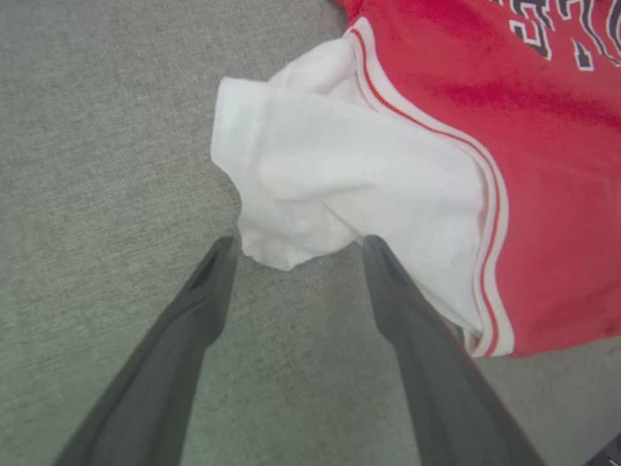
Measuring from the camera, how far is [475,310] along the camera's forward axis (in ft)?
0.426

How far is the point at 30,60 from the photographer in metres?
0.126

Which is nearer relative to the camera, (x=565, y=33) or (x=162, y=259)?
(x=162, y=259)

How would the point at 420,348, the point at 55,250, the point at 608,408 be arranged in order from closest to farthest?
the point at 420,348 → the point at 55,250 → the point at 608,408

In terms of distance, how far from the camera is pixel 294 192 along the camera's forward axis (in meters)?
0.119

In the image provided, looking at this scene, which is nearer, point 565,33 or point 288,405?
point 288,405

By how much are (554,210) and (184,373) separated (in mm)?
163

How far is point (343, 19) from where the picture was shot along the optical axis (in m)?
0.151

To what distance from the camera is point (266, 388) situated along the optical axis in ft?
0.393

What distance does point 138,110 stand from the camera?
0.418 ft

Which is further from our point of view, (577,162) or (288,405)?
(577,162)

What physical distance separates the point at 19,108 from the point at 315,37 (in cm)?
13.0

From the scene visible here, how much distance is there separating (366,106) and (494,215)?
7.4cm

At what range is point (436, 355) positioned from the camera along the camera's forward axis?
2.57 inches

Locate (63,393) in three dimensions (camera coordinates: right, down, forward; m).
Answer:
(-0.086, 0.056, 0.107)

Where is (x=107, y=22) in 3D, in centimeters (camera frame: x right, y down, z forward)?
(-9.1, -9.4, 13.4)

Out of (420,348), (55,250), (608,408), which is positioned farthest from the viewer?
(608,408)

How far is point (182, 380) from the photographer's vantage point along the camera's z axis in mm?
68

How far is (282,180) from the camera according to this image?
0.118m

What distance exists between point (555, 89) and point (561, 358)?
5.27 inches

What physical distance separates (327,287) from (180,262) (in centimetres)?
5.8

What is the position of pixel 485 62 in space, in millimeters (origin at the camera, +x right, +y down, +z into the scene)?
(85, -83, 148)

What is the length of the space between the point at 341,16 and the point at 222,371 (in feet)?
0.552
